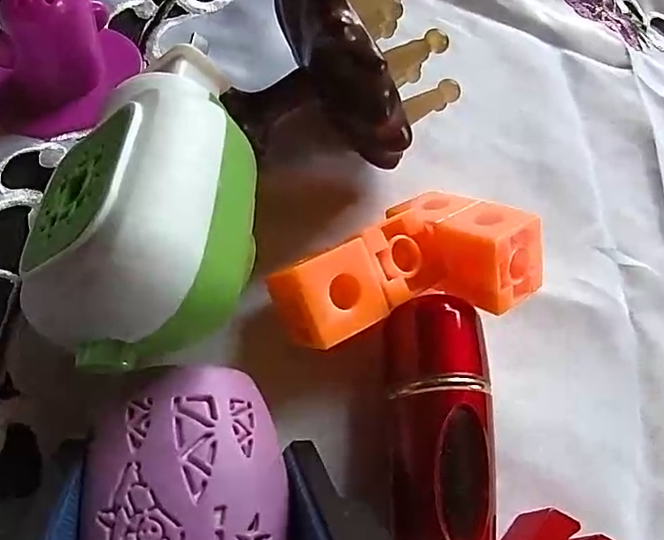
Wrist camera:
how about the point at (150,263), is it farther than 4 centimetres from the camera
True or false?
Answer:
True.
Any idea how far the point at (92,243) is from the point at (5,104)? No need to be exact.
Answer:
About 10 centimetres.
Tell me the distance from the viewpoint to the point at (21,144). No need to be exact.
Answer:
About 15 centimetres.
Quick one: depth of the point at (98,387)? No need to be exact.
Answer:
About 12 centimetres.
